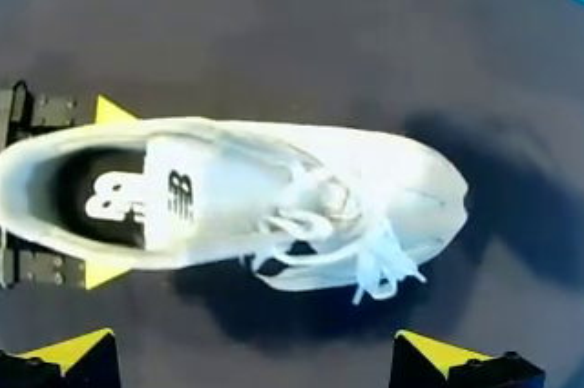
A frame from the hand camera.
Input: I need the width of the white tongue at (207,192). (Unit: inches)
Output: 1.7 inches
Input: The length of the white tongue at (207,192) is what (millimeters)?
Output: 64 millimeters
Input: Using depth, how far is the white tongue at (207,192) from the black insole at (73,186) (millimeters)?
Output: 106 millimeters
